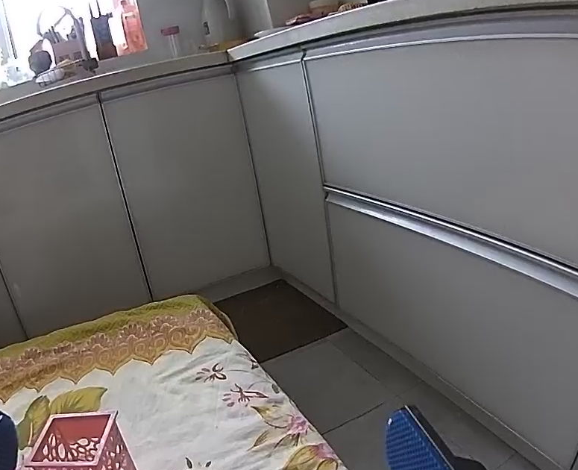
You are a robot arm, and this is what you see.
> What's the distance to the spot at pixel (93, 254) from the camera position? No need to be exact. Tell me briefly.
From the viewpoint of this photo, the spot at pixel (93, 254) is 1226mm away.
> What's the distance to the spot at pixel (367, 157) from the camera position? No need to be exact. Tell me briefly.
From the viewpoint of this photo, the spot at pixel (367, 157) is 897mm away.
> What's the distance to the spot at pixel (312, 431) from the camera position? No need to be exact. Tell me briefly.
From the viewpoint of this photo, the spot at pixel (312, 431) is 479mm away.
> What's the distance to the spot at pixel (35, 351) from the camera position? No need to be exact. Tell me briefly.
From the viewpoint of this photo, the spot at pixel (35, 351) is 679mm away.
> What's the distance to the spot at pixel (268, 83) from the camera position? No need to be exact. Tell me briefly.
From the viewpoint of this photo, the spot at pixel (268, 83) is 1160mm away.
